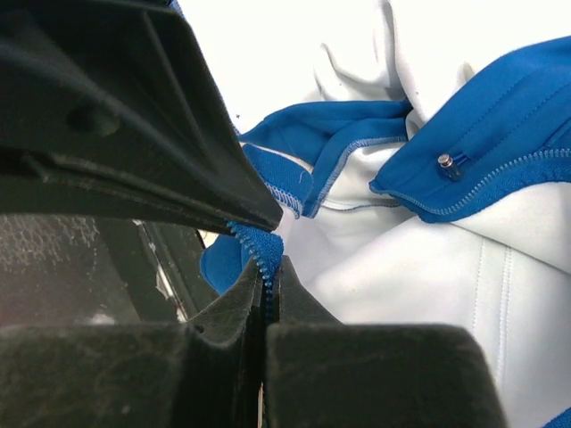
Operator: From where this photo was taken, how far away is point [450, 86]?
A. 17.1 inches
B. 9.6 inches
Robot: B. 9.6 inches
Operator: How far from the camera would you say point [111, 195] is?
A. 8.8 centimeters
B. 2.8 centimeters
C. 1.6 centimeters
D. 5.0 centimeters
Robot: A. 8.8 centimeters
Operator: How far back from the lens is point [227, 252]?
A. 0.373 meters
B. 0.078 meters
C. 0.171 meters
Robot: C. 0.171 meters
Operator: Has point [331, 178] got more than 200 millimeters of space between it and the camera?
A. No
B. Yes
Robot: B. Yes
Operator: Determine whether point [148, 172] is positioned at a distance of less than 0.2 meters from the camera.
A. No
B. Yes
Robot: B. Yes
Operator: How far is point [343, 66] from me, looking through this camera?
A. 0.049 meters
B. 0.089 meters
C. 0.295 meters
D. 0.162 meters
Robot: C. 0.295 meters
